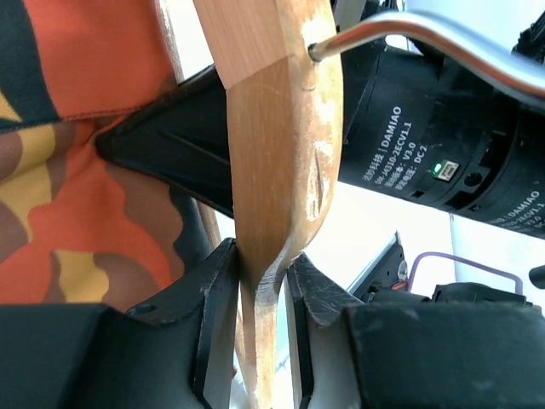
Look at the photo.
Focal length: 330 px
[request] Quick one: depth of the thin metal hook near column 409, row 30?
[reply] Approximately 7.3 cm.
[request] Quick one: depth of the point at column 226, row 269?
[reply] Approximately 10.6 cm.
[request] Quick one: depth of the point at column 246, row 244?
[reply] Approximately 12.2 cm.
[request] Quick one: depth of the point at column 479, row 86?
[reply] Approximately 11.6 cm.
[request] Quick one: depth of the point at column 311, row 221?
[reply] Approximately 10.0 cm.
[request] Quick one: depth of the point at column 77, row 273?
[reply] Approximately 16.1 cm.
